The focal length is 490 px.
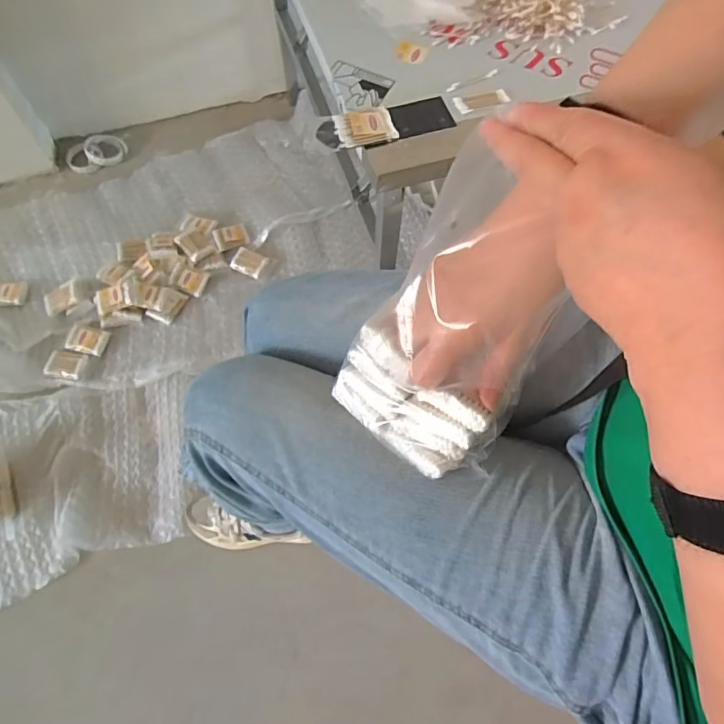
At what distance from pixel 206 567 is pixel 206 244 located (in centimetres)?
66.1

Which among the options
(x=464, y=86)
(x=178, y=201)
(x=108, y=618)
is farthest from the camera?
(x=178, y=201)

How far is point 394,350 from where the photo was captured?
36.0 centimetres

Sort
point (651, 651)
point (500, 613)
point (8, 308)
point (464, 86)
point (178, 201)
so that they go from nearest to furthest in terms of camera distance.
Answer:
point (651, 651) → point (500, 613) → point (464, 86) → point (8, 308) → point (178, 201)

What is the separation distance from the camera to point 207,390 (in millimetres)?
432

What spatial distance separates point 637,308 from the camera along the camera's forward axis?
0.19 meters

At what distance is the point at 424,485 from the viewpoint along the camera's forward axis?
35.5 cm

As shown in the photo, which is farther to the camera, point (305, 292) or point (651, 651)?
point (305, 292)

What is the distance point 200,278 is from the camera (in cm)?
104.7

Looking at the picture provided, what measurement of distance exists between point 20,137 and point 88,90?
0.19 meters

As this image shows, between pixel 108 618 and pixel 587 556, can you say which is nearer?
pixel 587 556

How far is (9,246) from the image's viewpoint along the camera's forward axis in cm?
108.4

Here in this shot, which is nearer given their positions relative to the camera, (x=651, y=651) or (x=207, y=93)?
(x=651, y=651)

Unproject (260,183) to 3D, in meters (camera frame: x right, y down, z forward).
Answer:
(-0.243, -0.428, 1.172)

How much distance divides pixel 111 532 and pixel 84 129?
0.95m

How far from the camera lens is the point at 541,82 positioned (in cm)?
67.4

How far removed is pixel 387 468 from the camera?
1.185 ft

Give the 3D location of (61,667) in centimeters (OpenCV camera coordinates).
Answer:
(-49.8, 50.7, 81.2)

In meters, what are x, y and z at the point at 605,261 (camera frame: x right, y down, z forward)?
(0.097, -0.040, 0.196)

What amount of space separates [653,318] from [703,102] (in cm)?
16.4

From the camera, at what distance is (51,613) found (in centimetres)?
82.7

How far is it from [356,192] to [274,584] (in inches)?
27.11

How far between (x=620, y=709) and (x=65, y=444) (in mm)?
937
